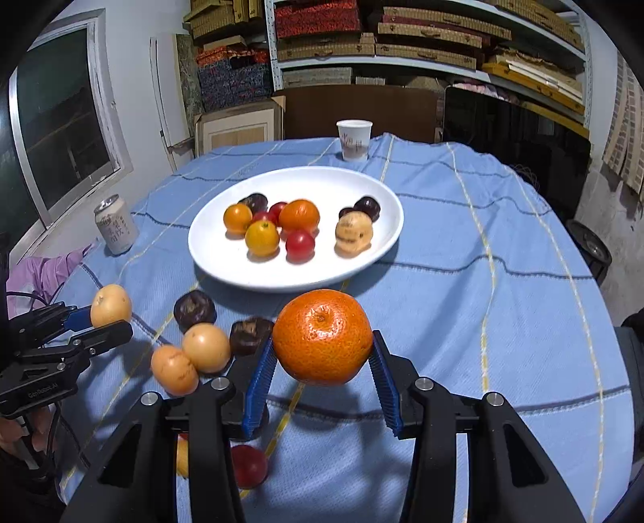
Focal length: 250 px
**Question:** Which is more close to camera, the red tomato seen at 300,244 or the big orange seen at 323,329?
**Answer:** big orange

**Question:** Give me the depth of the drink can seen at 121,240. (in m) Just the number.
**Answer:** 0.303

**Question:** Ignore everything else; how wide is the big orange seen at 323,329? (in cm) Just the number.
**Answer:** 4.4

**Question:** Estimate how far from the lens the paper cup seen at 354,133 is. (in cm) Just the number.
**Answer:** 42.7

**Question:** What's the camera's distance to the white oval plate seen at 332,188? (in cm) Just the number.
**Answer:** 35.4

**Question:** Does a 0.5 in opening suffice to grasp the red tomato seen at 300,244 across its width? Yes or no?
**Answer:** no

